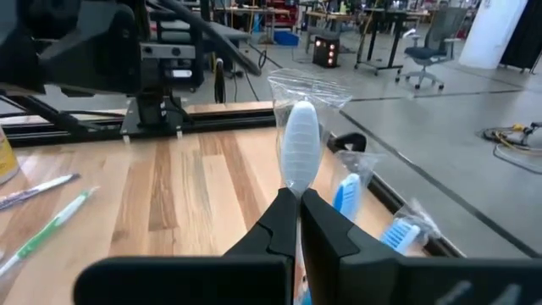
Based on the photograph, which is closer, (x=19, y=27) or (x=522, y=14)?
(x=19, y=27)

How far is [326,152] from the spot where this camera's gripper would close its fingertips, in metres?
0.489

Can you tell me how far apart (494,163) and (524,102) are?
7.803 ft

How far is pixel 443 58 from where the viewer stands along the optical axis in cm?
382.0

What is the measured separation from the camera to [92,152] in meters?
0.535

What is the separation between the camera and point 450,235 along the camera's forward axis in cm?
159.4

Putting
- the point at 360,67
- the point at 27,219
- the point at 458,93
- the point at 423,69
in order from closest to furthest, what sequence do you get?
1. the point at 27,219
2. the point at 458,93
3. the point at 423,69
4. the point at 360,67

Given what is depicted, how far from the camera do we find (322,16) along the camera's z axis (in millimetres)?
5147

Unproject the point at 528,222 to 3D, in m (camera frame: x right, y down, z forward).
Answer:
(1.630, 0.439, 1.730)

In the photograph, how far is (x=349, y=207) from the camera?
0.537ft

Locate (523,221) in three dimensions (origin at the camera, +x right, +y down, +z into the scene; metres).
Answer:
(1.610, 0.436, 1.735)

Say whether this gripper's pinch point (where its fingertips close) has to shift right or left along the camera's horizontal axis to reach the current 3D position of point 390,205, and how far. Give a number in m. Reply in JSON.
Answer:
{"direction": "right", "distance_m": 0.180}

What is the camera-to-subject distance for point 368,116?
121.81 inches

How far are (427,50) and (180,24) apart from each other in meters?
4.453

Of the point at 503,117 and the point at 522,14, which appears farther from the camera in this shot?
the point at 522,14

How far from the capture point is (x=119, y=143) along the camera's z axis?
567 mm

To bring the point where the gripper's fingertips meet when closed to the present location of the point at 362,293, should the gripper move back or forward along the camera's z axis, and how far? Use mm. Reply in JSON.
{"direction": "back", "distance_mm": 62}

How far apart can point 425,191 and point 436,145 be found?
0.869 meters

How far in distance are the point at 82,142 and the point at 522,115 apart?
4525 millimetres

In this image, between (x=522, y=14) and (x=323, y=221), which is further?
(x=522, y=14)

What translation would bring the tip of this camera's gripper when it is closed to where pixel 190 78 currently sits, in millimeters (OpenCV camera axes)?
(-78, -80, 118)

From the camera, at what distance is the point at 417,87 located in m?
4.108

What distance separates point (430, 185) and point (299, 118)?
89.35 inches

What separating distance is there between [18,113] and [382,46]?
5996 mm

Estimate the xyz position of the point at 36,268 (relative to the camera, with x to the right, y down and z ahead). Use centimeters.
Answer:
(-26.9, 13.2, 31.4)

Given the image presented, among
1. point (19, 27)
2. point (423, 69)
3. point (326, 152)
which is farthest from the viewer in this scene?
point (423, 69)

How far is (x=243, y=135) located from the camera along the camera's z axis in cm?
63.6
